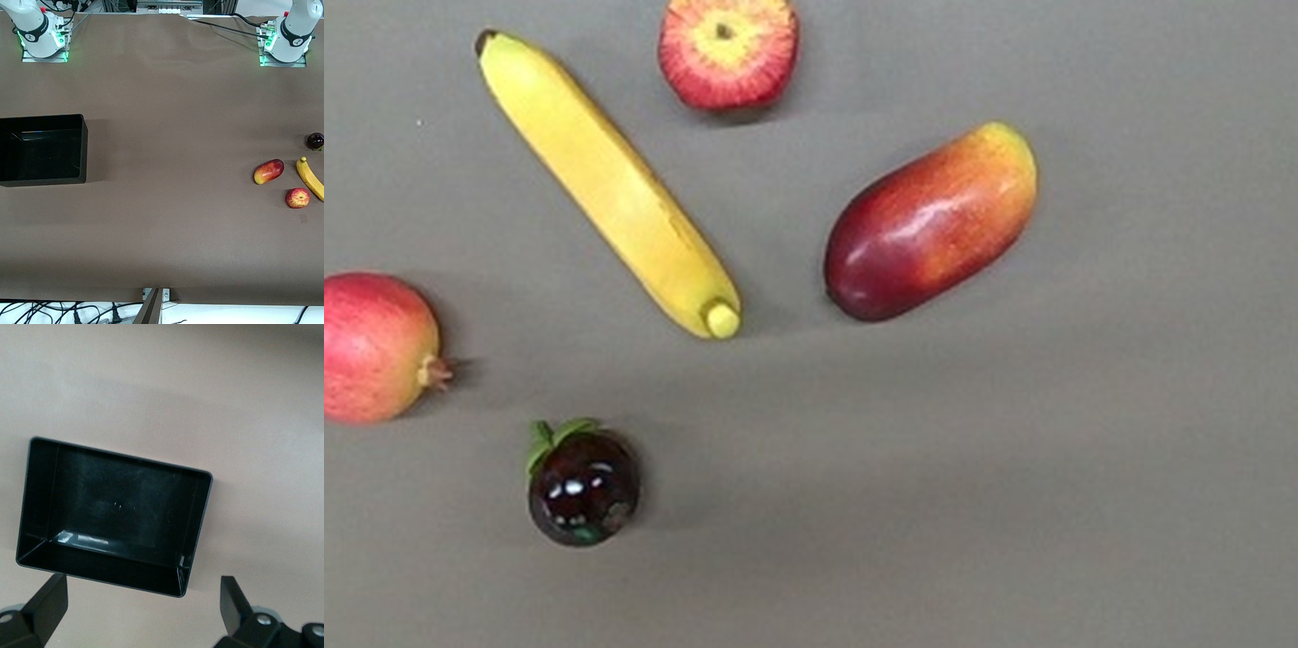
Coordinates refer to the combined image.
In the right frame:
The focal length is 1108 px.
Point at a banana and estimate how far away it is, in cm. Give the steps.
Position in the image: (607, 185)
Endpoints: (489, 32), (732, 333)
Span in pixels = √((732 − 489)² + (333 − 32)²) = 387 px
Actual span ≈ 18.9 cm
Distance = focal length × actual span / span in pixels = 1108 × 18.9 / 387 = 54.1 cm
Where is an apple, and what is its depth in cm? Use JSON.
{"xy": [732, 41], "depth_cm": 50.7}
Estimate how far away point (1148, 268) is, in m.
0.58
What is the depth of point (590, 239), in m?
0.59
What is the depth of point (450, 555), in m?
0.63
